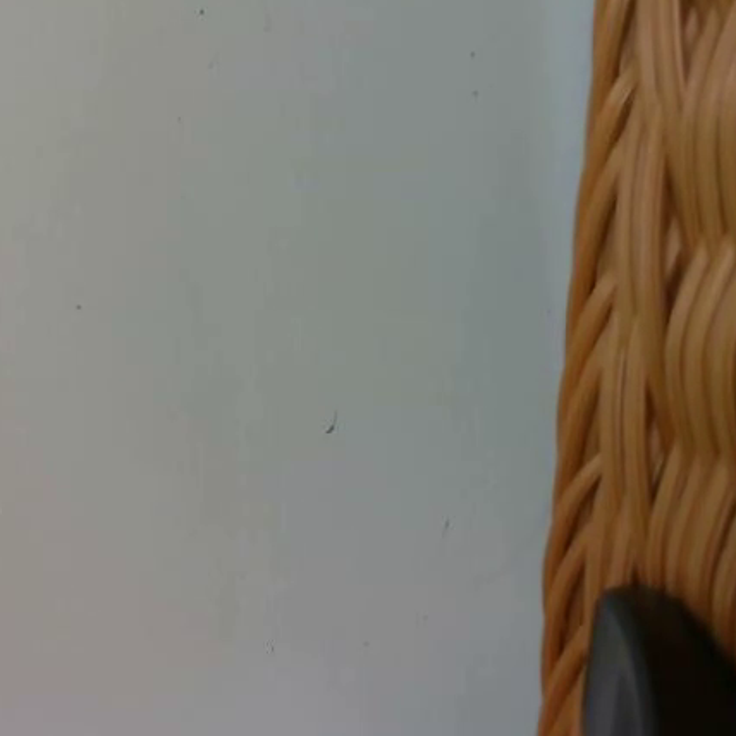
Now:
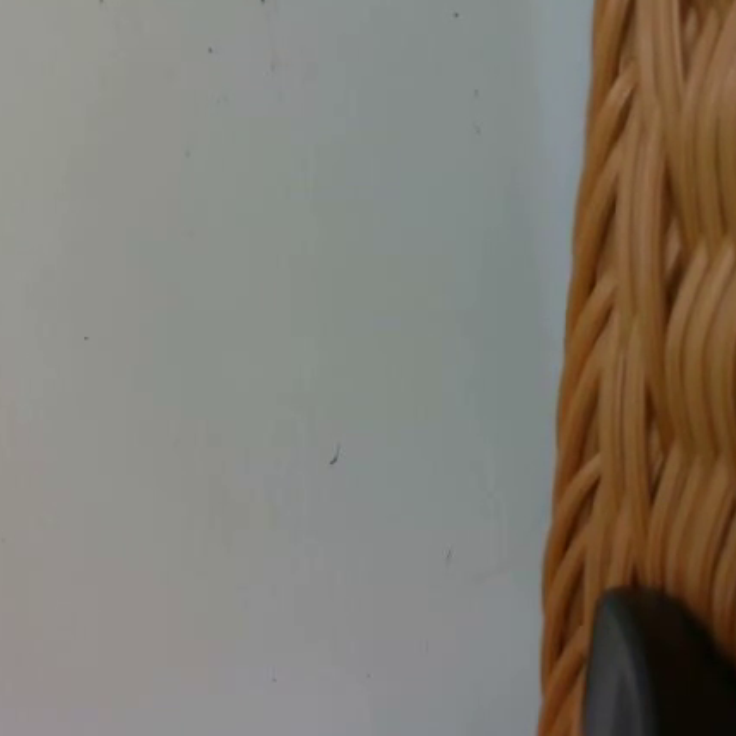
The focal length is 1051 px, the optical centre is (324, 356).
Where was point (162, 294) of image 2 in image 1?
[151, 267]
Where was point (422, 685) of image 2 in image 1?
[416, 666]
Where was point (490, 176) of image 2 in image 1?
[490, 147]
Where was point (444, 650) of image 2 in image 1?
[439, 631]
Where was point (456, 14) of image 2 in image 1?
out of view
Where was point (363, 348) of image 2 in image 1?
[358, 323]
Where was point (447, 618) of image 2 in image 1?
[443, 598]
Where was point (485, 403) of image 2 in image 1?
[483, 380]
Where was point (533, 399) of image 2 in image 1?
[532, 376]
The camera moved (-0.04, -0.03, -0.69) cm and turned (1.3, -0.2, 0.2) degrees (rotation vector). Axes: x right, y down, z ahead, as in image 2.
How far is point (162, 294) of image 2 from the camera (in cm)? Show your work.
Match in image 1: (151, 267)
Lens distortion: small
Without the rotation = (151, 267) rotated by (-1.3, 0.2, -0.2) degrees = (155, 292)
Disparity in x = 155 - 162 = -7 px, too small to triangulate
Depth ~ 26.2 cm
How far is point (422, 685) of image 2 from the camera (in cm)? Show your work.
Match in image 1: (416, 666)
Lens distortion: small
Without the rotation = (416, 666) rotated by (-1.3, 0.2, -0.2) degrees = (421, 692)
Disparity in y = 692 - 685 = 7 px, too small to triangulate
Depth ~ 29.6 cm
